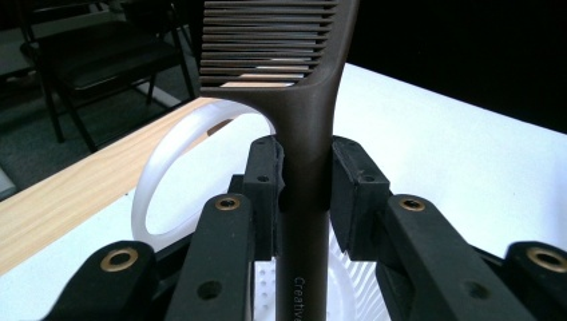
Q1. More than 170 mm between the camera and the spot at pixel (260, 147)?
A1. no

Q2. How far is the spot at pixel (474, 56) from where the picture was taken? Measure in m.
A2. 0.644 m

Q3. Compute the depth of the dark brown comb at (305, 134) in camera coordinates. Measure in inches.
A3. 3.8 in

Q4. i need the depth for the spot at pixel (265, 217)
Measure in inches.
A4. 3.2 in

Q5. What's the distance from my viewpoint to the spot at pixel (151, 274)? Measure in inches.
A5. 2.4 in

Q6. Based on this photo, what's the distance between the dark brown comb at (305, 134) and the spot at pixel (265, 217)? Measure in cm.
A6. 3.2 cm

